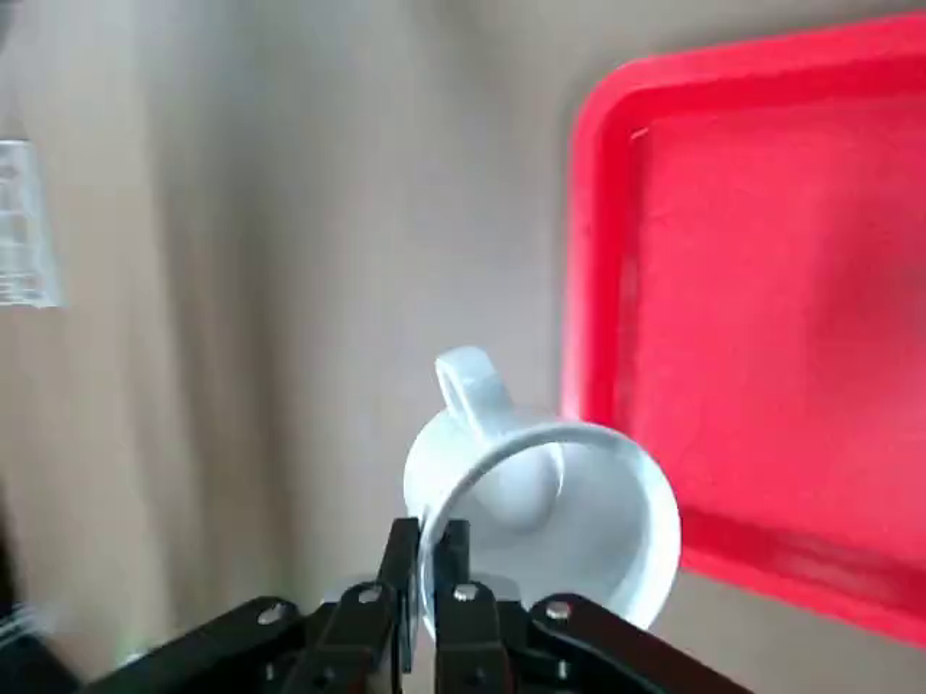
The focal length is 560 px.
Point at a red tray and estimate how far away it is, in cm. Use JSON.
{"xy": [747, 297], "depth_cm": 28.4}
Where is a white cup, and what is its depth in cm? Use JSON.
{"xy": [567, 505], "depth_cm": 19.0}
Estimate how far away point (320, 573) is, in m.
0.530
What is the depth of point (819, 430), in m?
0.278
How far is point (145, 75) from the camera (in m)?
0.522
